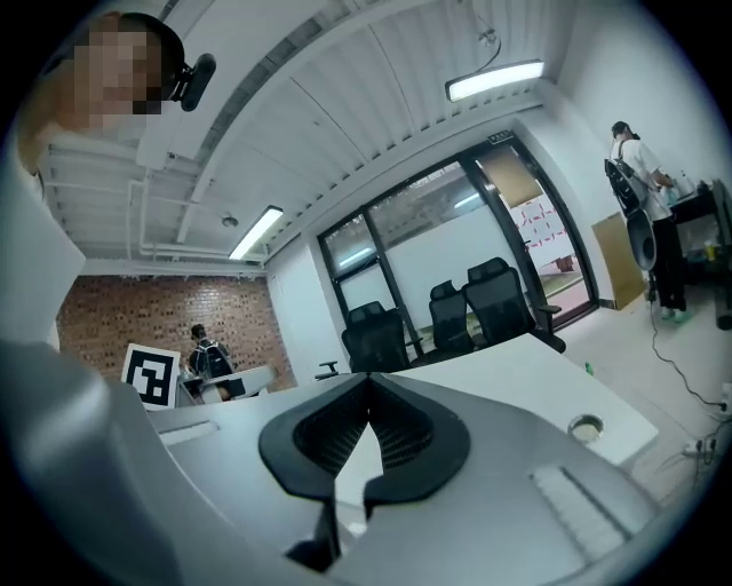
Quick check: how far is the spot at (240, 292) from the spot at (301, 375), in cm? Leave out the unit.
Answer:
189.5
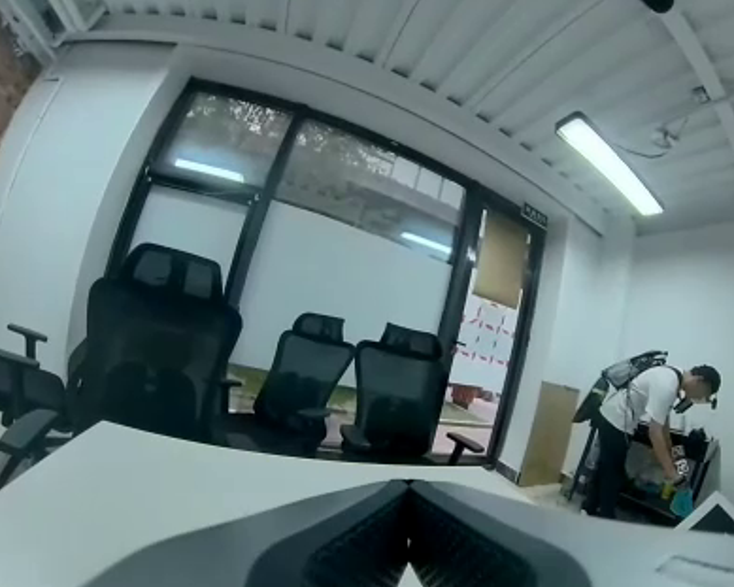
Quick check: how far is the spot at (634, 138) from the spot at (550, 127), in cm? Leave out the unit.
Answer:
68.1
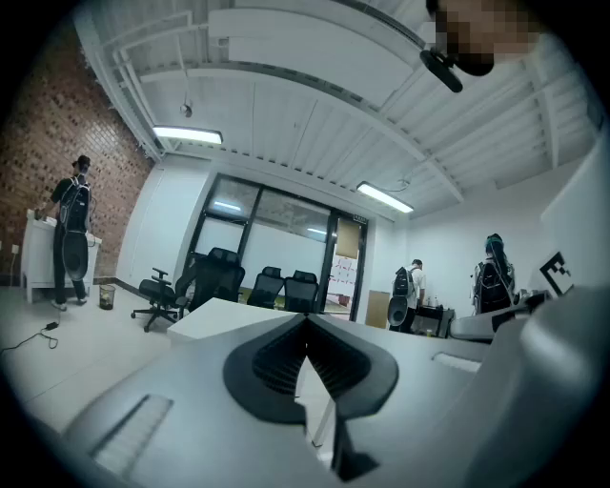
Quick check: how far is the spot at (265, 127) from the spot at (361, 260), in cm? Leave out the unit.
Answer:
319.2
